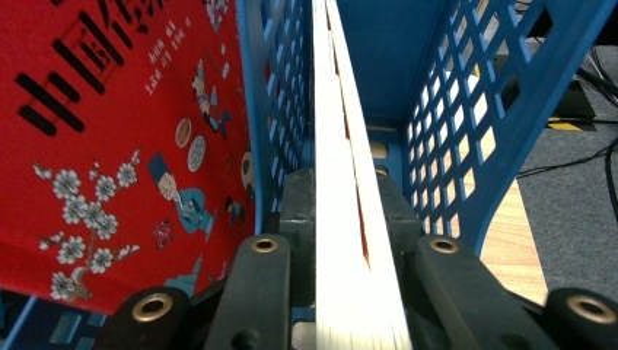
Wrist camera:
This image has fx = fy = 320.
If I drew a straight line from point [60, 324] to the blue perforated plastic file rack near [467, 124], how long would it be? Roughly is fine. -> Roughly 19 cm.
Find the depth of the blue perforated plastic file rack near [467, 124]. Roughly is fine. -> Roughly 14 cm.
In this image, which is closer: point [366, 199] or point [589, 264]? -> Point [366, 199].
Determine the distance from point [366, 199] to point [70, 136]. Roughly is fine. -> Roughly 8 cm.
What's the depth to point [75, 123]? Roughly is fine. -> Roughly 8 cm.
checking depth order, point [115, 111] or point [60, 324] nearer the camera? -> Point [115, 111].
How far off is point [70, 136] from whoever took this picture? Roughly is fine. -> Roughly 8 cm.
